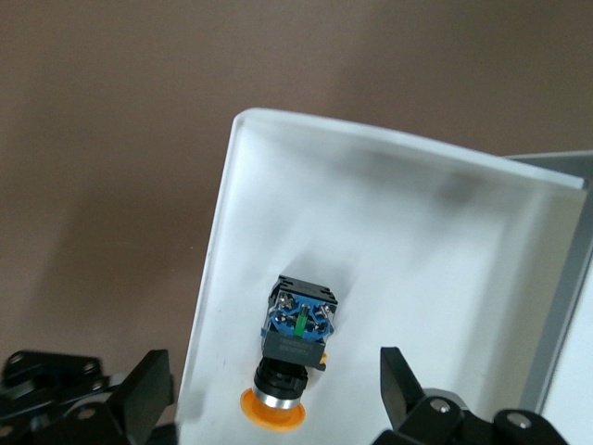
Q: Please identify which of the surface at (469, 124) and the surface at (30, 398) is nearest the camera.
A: It looks like the surface at (30, 398) is nearer.
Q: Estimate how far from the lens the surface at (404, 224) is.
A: The depth is 21.9 cm.
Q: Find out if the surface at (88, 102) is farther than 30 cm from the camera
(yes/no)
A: Yes
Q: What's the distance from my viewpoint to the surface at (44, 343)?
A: Approximately 42.7 cm.
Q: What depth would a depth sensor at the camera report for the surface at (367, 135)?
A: Roughly 18.2 cm from the viewpoint.
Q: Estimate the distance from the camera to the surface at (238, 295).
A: Roughly 23.3 cm from the viewpoint.
